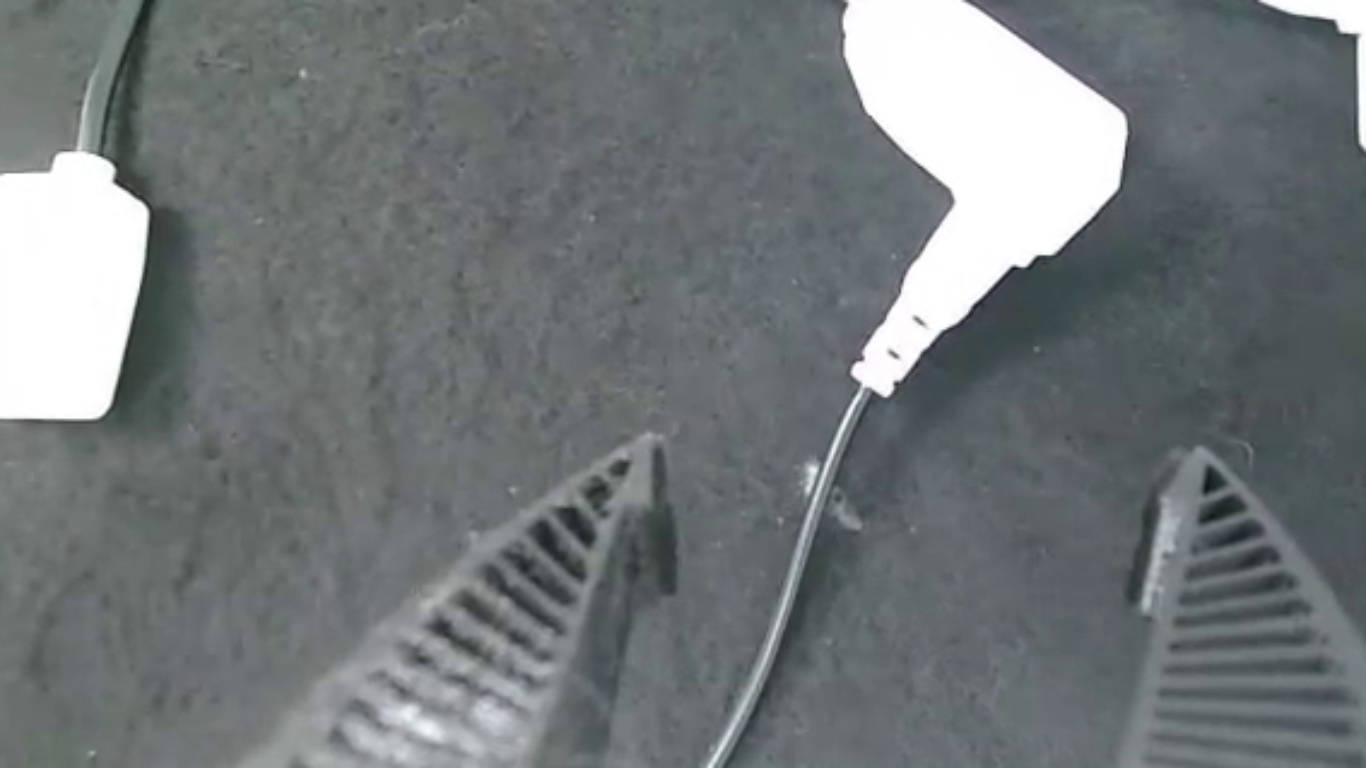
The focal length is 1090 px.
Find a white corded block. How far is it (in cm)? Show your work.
Pixel: (63, 227)
Endpoints: (67, 152), (67, 420)
Span in the image = 420 − 152 = 268 px
Actual span ≈ 6.0 cm
Distance from the camera = focal length × actual span / span in the image = 1090 × 6.0 / 268 = 24.4 cm
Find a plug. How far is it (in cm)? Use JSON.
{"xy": [1027, 148], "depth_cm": 18.4}
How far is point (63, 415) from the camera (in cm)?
22.5
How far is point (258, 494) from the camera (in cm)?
21.9
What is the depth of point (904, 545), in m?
0.193
